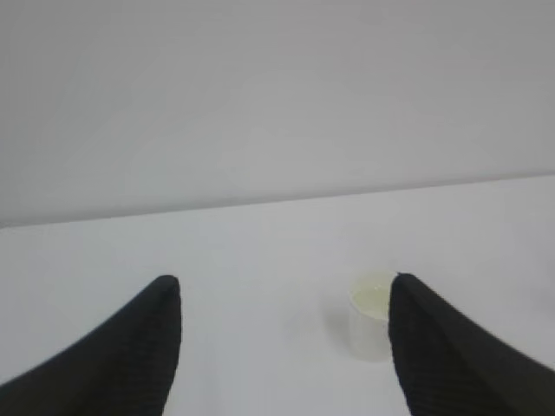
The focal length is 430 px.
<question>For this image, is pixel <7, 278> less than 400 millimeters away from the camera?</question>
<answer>no</answer>
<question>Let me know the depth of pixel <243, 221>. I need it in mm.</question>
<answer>684 millimeters</answer>
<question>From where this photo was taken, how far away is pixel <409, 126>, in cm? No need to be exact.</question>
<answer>74 centimeters</answer>
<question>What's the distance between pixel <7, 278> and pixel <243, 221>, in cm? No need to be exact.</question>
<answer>33 centimeters</answer>
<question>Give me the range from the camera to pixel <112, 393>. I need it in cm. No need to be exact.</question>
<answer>8 centimeters</answer>
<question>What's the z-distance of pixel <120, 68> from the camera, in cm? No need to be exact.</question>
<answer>62 centimeters</answer>
